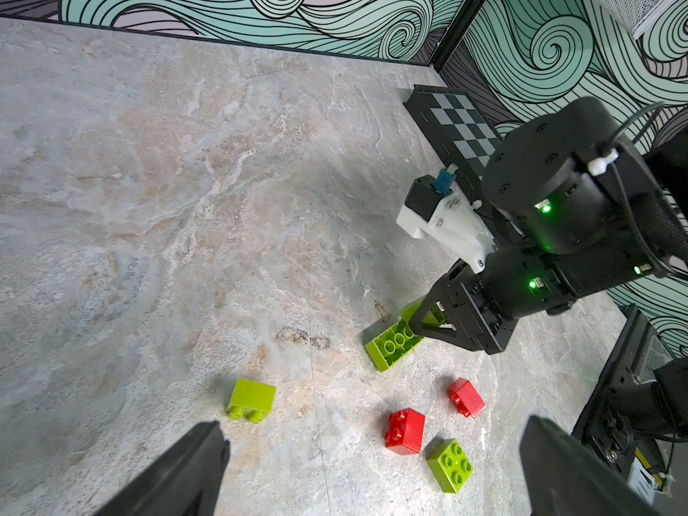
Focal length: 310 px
Operator: What's the range from the camera to the spot at (494, 400)?
1. 20.9 cm
2. 67.4 cm
3. 121.2 cm
4. 37.5 cm
Robot: 4. 37.5 cm
Operator: how far away is the spot at (238, 22) from the camera in this shot
1. 83.3 cm
2. 19.6 cm
3. 51.4 cm
4. 31.8 cm
Robot: 3. 51.4 cm
Operator: I'm trying to tell which is farther from the camera, the spot at (309, 337) or the spot at (321, 166).
1. the spot at (309, 337)
2. the spot at (321, 166)
Robot: 2. the spot at (321, 166)
Operator: At what distance from the camera does the spot at (151, 398) appear?
1. 25.5 cm
2. 117.7 cm
3. 54.8 cm
Robot: 1. 25.5 cm
Operator: which is nearer, the spot at (29, 229) or the spot at (684, 261)
1. the spot at (684, 261)
2. the spot at (29, 229)
Robot: 1. the spot at (684, 261)
